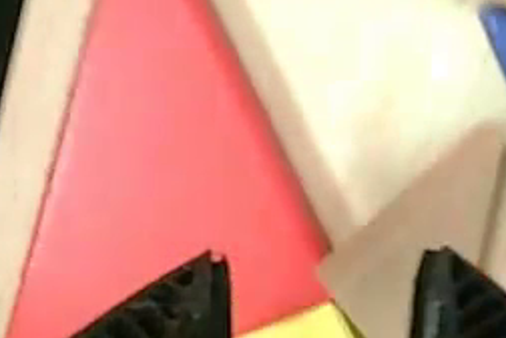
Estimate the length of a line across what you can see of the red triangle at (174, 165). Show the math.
Actual size ≈ 4.1 cm
Edge pixels: (58, 135), (308, 201)
Apparent size = √((308 − 58)² + (201 − 135)²) = 259 px
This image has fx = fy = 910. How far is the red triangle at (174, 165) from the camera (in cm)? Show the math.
Distance = focal length × actual size ÷ apparent size = 910 × 4.1 ÷ 259 = 14.4 cm
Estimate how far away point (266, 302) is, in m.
0.148
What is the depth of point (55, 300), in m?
0.153
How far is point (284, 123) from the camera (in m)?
0.144
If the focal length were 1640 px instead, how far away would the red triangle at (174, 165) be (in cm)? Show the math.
Distance = focal length × actual size ÷ apparent size = 1640 × 4.1 ÷ 259 = 26.0 cm
